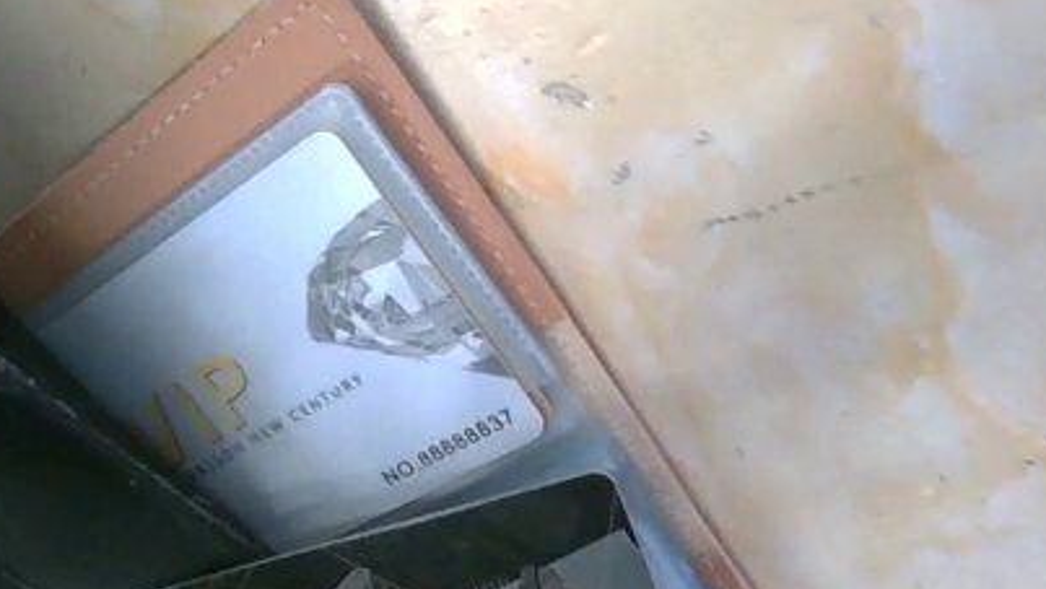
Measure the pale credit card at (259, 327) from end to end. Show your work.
Actual size: about 5.3 cm
Opposite edges: (187, 224), (389, 510)
Apparent size = sqrt((389 - 187)^2 + (510 - 224)^2) = 350 px
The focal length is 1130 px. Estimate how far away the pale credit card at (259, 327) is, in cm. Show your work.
Depth = focal length * actual size / apparent size = 1130 * 5.3 / 350 = 17.1 cm
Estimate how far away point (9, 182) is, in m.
0.18
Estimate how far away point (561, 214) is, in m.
0.16
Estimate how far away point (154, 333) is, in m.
0.17
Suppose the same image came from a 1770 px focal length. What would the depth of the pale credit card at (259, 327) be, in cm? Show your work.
Depth = focal length * actual size / apparent size = 1770 * 5.3 / 350 = 26.8 cm
